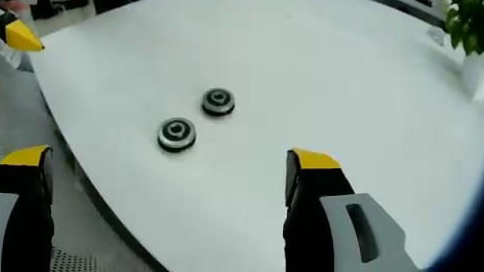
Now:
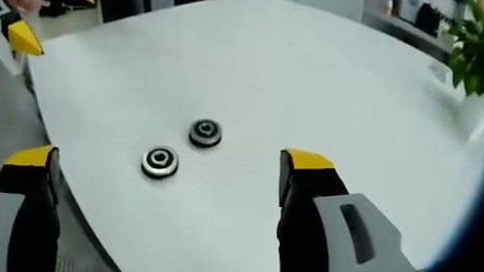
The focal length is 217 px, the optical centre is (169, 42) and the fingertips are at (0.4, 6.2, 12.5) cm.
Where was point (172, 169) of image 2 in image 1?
[189, 140]
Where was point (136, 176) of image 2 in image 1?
[153, 150]
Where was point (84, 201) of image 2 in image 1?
[101, 184]
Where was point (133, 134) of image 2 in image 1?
[142, 113]
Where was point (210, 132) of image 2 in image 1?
[223, 101]
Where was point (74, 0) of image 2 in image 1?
out of view
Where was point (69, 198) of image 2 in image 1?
[84, 181]
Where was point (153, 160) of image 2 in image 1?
[169, 132]
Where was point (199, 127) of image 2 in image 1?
[211, 96]
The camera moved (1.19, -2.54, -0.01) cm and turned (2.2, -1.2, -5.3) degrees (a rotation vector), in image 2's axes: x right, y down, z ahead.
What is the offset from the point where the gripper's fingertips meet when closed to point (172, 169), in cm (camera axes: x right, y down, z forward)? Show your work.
Same point in image 1: (189, 140)
Lens distortion: too large to triangulate
Depth ≈ 21.0 cm
Right of the camera ≈ 0.2 cm
Down from the camera ≈ 13.9 cm
Offset = (right, down, depth) - fingertips = (0.2, 13.9, 21.0) - (0.4, 6.2, 12.5) = (-0.2, 7.7, 8.5) cm
Between the fingers? no
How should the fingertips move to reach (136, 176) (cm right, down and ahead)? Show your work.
Same point in image 1: (153, 150)
Lens distortion: too large to triangulate
Depth ≈ 21.5 cm
Right of the camera ≈ -3.8 cm
Down from the camera ≈ 15.4 cm
Offset = (right, down, depth) - fingertips = (-3.8, 15.4, 21.5) - (0.4, 6.2, 12.5) = (-4.2, 9.2, 9.0) cm
Between the fingers? no
